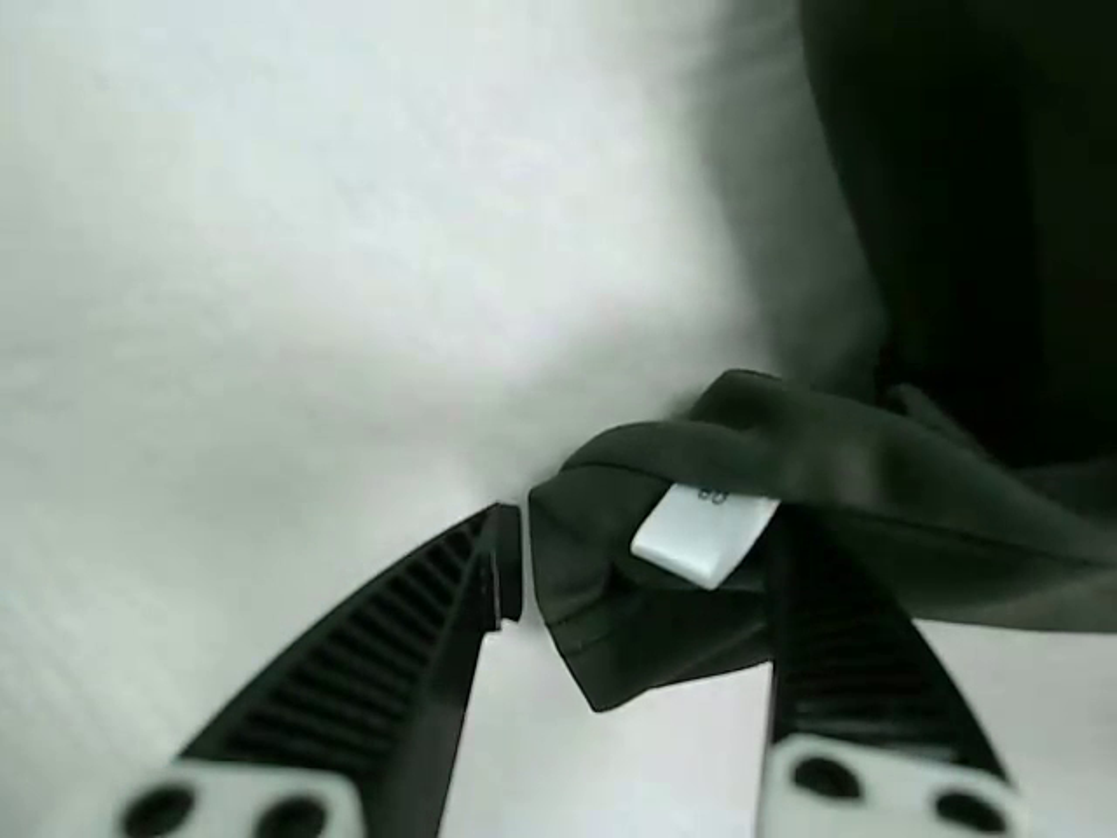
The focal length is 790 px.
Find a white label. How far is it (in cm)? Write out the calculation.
Location: (702, 529)
Edges: (659, 504), (749, 550)
Size in pixels = sqrt((749 - 659)^2 + (550 - 504)^2) = 101 px
Real size ≈ 1.5 cm
Depth = focal length * real size / size in pixels = 790 * 1.5 / 101 = 11.7 cm
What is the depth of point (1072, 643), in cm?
16.8
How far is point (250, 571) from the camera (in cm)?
16.4
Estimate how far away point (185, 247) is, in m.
0.139
